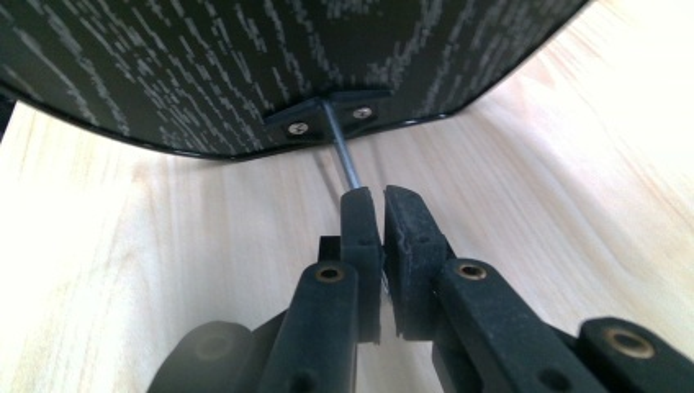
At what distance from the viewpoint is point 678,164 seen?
0.429 feet

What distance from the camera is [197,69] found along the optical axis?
0.085 m

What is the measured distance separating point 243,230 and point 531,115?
0.419 feet

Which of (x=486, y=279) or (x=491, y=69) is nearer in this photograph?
(x=486, y=279)

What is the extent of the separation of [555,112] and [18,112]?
26.5 centimetres

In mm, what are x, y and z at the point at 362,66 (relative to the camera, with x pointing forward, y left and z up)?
(92, -4, 34)

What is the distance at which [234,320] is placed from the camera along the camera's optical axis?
115 millimetres

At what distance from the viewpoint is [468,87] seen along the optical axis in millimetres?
136

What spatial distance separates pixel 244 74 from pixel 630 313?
5.28 inches

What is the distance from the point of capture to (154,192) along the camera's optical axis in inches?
5.79

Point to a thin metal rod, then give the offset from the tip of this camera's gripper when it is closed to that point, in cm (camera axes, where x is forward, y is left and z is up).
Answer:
(346, 161), offset (0.2, 0.9, 1.8)

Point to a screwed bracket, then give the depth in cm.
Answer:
(351, 115), 11.4 cm

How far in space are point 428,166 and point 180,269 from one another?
0.100 meters

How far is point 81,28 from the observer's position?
0.260 feet

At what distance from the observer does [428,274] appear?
0.242 feet

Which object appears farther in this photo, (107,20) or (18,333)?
(18,333)

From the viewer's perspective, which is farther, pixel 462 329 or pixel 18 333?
pixel 18 333

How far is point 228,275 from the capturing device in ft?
0.404

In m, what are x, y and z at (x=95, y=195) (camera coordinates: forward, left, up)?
(0.150, 0.106, 0.000)
